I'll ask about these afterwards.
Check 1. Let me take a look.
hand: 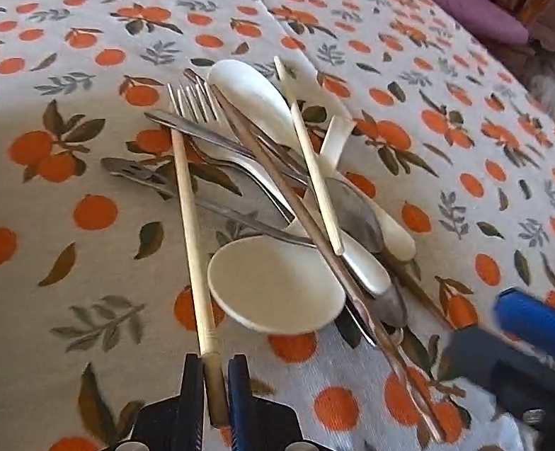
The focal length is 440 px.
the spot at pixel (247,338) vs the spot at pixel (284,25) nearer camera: The spot at pixel (247,338)
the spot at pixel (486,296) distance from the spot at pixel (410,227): 5.9 cm
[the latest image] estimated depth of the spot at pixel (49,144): 20.7 cm
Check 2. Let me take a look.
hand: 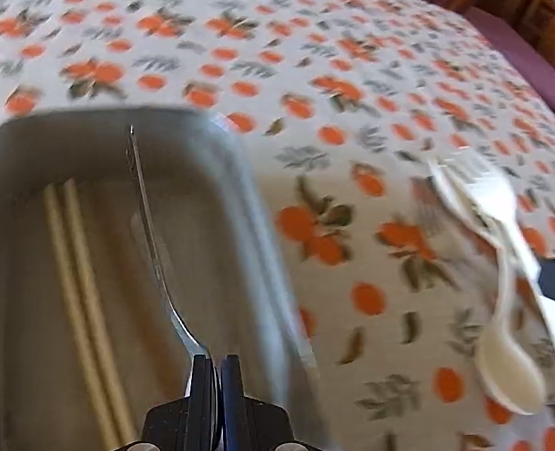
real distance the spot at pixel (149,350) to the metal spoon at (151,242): 5.9 cm
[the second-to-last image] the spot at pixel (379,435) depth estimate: 16.1 cm
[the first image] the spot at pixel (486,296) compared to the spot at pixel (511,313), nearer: The spot at pixel (511,313)
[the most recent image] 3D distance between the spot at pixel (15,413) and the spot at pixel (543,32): 170.0 cm
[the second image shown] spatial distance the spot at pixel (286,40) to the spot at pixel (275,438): 39.7 cm
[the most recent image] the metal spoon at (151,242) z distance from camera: 21.7 cm
